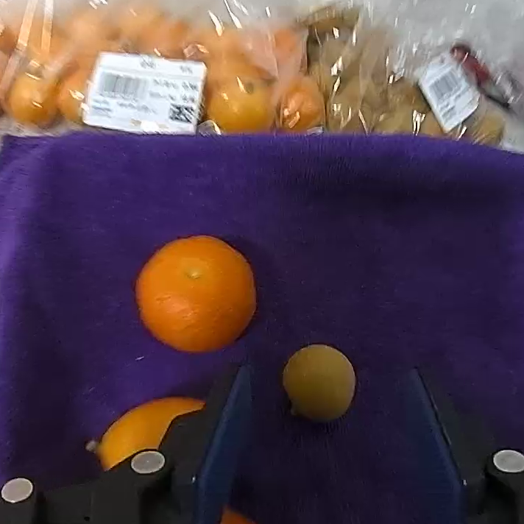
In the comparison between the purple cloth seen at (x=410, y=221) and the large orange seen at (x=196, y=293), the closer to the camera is the large orange.
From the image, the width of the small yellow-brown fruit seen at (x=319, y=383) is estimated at 0.024m.
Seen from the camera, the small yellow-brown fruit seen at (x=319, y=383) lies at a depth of 0.144m.
